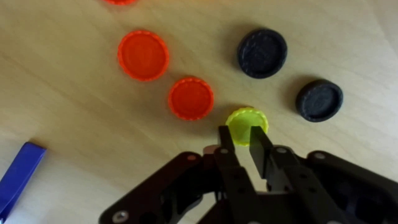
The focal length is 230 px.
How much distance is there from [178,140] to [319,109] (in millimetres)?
108

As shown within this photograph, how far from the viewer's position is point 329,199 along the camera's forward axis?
0.083 m

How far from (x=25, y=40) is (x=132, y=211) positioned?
132mm

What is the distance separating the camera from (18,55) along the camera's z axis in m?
0.147

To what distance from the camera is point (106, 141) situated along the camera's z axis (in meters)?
0.180

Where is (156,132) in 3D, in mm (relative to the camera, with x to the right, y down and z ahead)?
(-34, 15, 178)

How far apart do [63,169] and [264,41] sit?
18.7 cm

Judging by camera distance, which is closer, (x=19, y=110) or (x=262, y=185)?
(x=19, y=110)

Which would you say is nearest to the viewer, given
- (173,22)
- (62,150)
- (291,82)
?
(173,22)

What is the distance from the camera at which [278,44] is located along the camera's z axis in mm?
143

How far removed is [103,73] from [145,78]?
30 mm

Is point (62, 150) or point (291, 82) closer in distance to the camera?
point (291, 82)

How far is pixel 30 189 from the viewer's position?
0.201m

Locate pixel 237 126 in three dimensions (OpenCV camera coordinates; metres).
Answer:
(0.028, 0.010, 0.171)

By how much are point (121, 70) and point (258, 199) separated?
0.119m

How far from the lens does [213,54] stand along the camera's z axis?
5.93 inches

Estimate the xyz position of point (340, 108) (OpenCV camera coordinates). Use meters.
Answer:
(0.106, -0.004, 0.172)

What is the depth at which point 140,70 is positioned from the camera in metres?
0.150

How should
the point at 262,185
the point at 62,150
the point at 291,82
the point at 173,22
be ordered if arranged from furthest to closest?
the point at 262,185 → the point at 62,150 → the point at 291,82 → the point at 173,22

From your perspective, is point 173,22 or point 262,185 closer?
point 173,22

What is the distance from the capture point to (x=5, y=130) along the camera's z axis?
173mm

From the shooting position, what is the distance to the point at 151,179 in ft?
0.339

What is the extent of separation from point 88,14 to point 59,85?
0.181 ft
